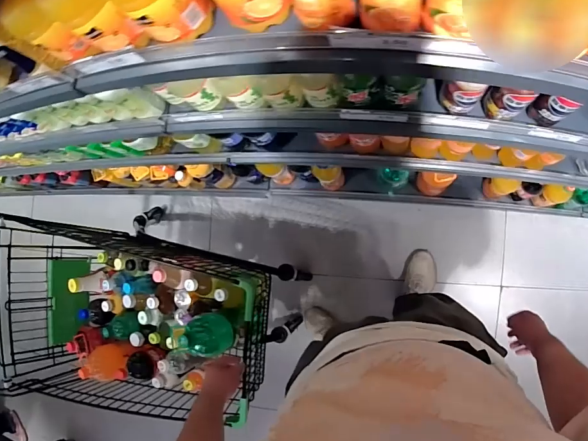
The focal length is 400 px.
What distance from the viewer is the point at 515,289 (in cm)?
135.6

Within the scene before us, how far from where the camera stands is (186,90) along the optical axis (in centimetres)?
62.9

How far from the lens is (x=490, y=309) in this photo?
4.418 ft

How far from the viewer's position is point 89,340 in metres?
1.003

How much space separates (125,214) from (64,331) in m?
0.684

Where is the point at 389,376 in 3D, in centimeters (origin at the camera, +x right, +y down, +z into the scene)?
(8.8, 14.8, 34.6)

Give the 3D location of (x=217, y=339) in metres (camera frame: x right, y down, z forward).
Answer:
(-0.180, 0.266, 0.862)

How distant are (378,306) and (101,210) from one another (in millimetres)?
1285

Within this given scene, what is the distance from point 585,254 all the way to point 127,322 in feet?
5.480

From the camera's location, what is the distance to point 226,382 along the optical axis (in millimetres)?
689

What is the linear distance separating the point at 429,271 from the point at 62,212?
1710 millimetres

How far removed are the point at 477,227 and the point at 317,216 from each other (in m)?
0.611

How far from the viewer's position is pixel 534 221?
4.331 feet

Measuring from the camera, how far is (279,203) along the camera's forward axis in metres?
1.504

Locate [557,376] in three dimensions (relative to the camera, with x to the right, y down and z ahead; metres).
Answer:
(0.397, 0.236, 0.470)

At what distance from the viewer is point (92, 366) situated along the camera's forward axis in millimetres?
933

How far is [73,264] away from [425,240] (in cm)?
122.3

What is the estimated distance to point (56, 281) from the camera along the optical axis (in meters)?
0.995
